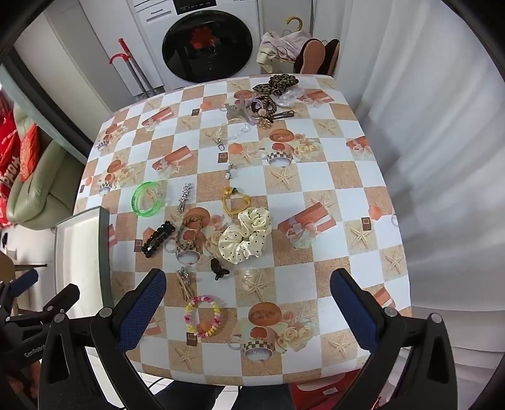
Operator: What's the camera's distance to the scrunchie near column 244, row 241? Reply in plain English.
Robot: From where the picture was taken, the scrunchie near column 244, row 241 is about 28.9cm away.
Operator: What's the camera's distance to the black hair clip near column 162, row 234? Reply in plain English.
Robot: From where the picture was taken, the black hair clip near column 162, row 234 is about 33.5cm away.
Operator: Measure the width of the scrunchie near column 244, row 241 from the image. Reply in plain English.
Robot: The scrunchie near column 244, row 241 is approximately 6.5cm in width.
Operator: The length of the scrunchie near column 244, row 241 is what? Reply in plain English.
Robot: The longest visible dimension of the scrunchie near column 244, row 241 is 9.7cm.
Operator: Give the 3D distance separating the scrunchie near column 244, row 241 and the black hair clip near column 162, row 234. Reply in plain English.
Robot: The distance from the scrunchie near column 244, row 241 to the black hair clip near column 162, row 234 is 16.1cm.
